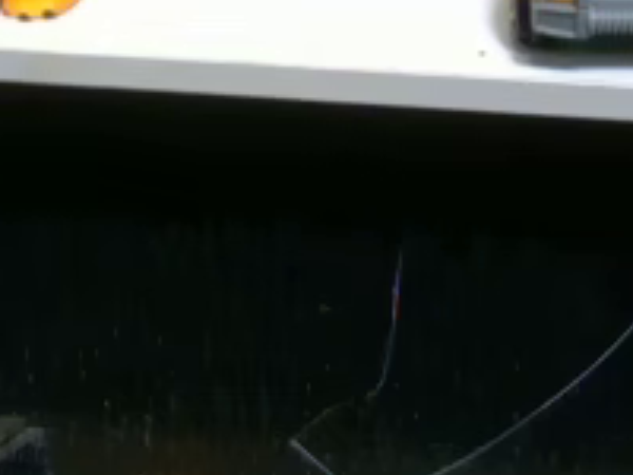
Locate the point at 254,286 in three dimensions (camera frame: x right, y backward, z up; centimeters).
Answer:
(-2.0, -37.8, -1.7)

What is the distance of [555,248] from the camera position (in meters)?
0.38

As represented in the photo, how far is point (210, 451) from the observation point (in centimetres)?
31.5

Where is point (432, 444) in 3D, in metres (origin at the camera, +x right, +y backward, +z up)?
(0.035, -0.308, -0.062)

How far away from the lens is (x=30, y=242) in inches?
16.29

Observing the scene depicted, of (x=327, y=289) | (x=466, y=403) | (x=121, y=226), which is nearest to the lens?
(x=466, y=403)

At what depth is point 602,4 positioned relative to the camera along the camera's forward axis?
277 millimetres

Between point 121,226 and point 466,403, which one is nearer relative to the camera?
point 466,403

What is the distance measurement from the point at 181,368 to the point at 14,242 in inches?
4.18

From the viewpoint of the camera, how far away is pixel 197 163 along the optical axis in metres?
0.45

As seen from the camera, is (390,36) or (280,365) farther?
(280,365)

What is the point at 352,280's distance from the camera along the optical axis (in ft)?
1.24

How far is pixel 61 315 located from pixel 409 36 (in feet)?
0.51

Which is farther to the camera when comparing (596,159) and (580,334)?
(596,159)

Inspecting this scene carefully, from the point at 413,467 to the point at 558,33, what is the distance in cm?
13.2

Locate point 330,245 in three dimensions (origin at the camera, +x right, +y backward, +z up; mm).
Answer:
(7, -394, -3)

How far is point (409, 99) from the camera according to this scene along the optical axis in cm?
30.7

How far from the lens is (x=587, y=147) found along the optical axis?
1.427 feet

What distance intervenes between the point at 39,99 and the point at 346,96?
239 mm

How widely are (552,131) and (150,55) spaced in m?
0.20

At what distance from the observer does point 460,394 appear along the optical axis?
1.063 feet

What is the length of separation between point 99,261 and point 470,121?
0.17 meters

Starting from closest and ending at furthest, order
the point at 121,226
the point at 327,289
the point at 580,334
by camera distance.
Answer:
the point at 580,334 → the point at 327,289 → the point at 121,226
